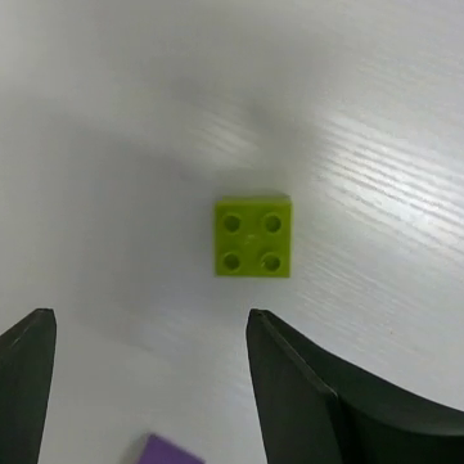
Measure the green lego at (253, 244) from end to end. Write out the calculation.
Actual size ≈ 3.2 cm
Opposite edges: (253, 197), (253, 275)
Apparent size = 275 - 197 = 78 px
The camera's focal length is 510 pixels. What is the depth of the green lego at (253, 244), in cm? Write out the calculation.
Distance = focal length * actual size / apparent size = 510 * 3.2 / 78 = 20.9 cm
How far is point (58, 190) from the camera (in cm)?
23.5
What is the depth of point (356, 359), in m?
0.226
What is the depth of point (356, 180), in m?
0.207
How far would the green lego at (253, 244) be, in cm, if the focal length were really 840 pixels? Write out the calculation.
Distance = focal length * actual size / apparent size = 840 * 3.2 / 78 = 34.5 cm
